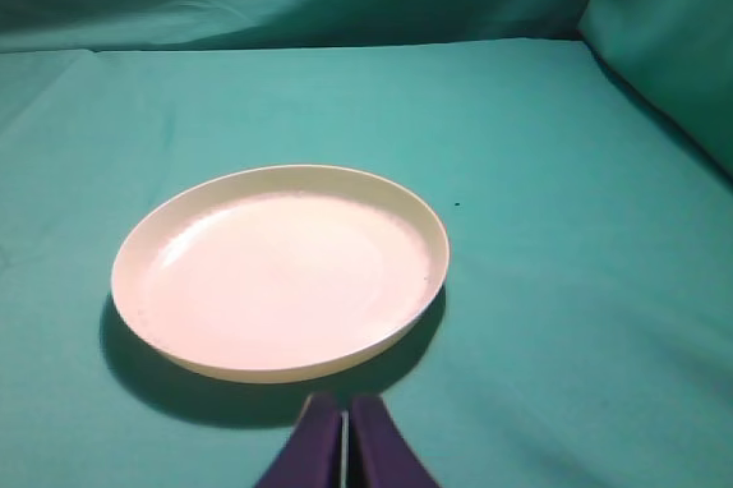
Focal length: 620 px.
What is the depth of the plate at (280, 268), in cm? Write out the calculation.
Real size ≈ 17.7 cm
Edge pixels: (111, 274), (446, 274)
Size in the image = 446 − 111 = 335 px
Depth = focal length × real size ÷ size in the image = 620 × 17.7 ÷ 335 = 32.8 cm
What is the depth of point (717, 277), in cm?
34.1
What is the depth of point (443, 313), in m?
0.329
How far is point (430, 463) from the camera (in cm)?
25.8
